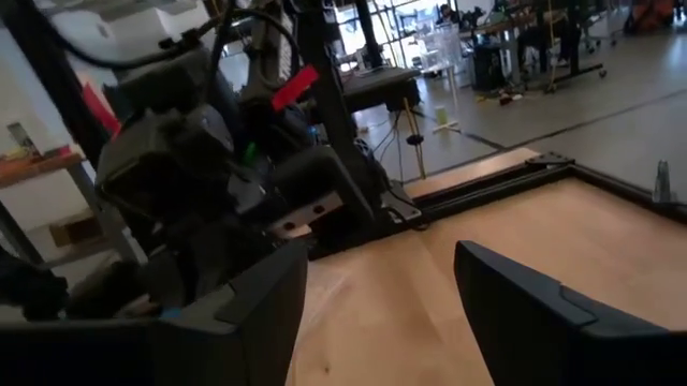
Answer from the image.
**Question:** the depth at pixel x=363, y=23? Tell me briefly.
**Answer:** Roughly 1.31 m.

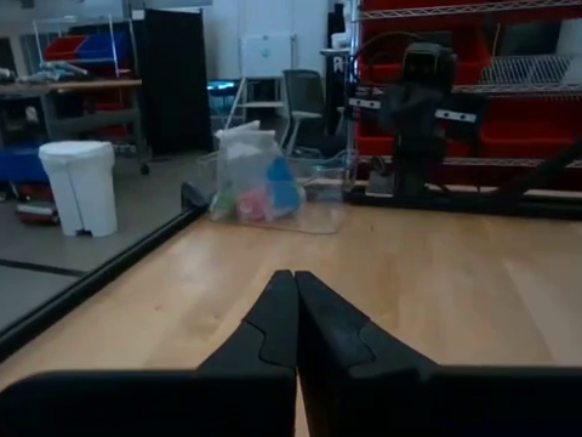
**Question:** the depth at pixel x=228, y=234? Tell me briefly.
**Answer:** Roughly 0.62 m.

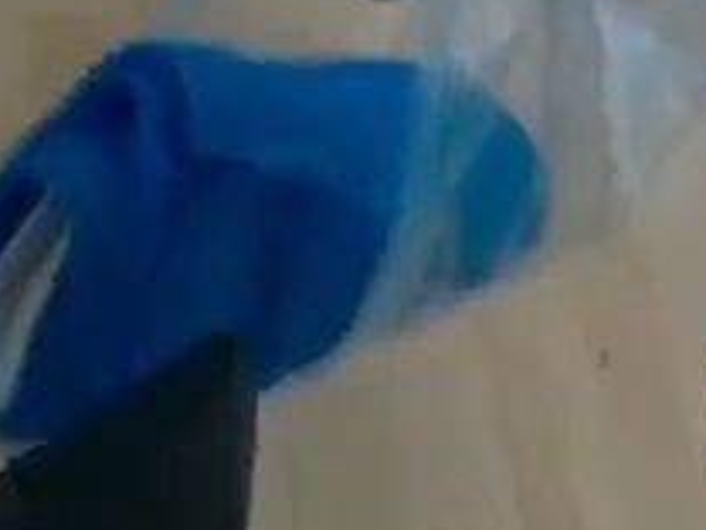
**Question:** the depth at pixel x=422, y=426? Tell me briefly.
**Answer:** Roughly 0.42 m.

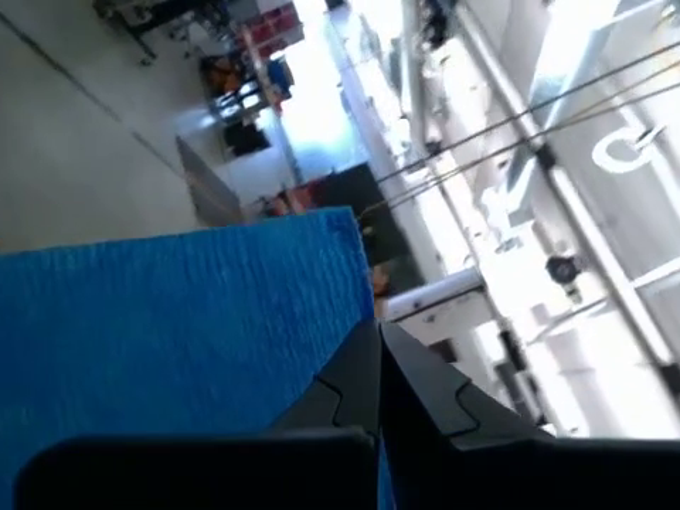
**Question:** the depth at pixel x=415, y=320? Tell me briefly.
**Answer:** Roughly 4.58 m.

